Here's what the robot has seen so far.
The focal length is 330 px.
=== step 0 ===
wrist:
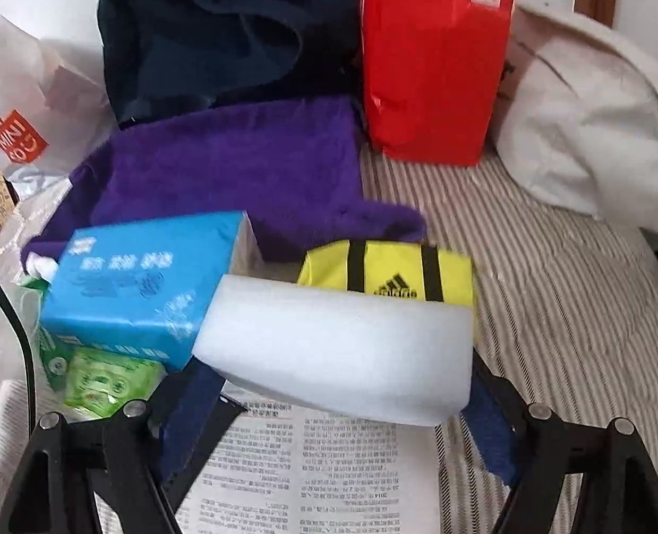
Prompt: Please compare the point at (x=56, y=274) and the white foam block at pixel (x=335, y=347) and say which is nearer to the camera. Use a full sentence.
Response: Weighing the point at (x=56, y=274) against the white foam block at pixel (x=335, y=347) for camera distance, the nearer is the white foam block at pixel (x=335, y=347).

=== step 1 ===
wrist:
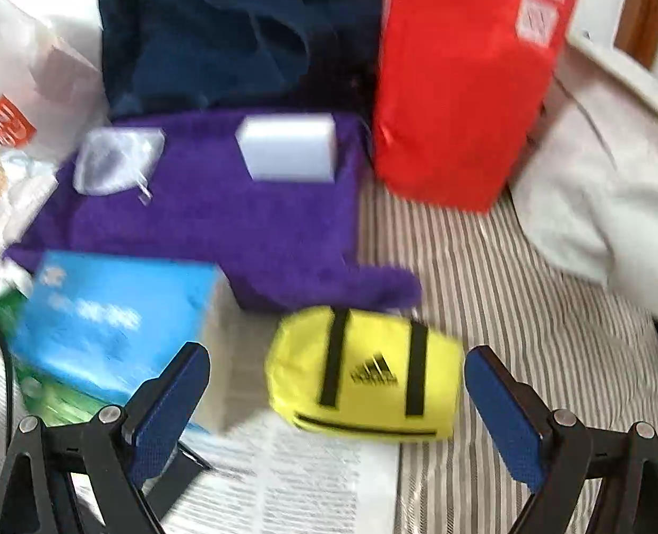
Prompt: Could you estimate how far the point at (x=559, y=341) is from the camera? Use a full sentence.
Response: The point at (x=559, y=341) appears at a camera distance of 8.1 inches.

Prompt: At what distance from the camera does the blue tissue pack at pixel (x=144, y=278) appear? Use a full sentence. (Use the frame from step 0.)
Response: From the lens, the blue tissue pack at pixel (x=144, y=278) is about 6.7 inches away.

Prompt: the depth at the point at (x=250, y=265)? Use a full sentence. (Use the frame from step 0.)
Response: The photo places the point at (x=250, y=265) at a depth of 8.1 inches.

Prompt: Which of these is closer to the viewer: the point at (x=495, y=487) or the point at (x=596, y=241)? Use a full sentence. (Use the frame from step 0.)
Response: Looking at the point at (x=495, y=487) and the point at (x=596, y=241), what sits nearer the lens is the point at (x=495, y=487).

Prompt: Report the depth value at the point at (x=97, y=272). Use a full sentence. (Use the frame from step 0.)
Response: The point at (x=97, y=272) lies at roughly 6.9 inches from the camera.

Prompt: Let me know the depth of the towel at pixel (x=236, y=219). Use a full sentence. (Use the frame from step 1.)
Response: The depth of the towel at pixel (x=236, y=219) is 10.6 inches.

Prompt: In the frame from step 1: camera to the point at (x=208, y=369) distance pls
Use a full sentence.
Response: The camera sees the point at (x=208, y=369) at a depth of 4.2 inches.

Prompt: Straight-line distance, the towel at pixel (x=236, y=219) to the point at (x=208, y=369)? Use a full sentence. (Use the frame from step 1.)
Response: The distance from the towel at pixel (x=236, y=219) to the point at (x=208, y=369) is 7.2 inches.

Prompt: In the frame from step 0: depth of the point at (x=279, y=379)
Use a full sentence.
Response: The estimated depth of the point at (x=279, y=379) from the camera is 3.5 inches.

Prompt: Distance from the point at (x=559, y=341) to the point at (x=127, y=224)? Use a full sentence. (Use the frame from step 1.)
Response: Going straight from the point at (x=127, y=224) to the point at (x=559, y=341) covers 15.5 inches.

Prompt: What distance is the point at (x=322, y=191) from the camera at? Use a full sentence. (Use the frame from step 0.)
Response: From the look of it, the point at (x=322, y=191) is 11.1 inches from the camera.

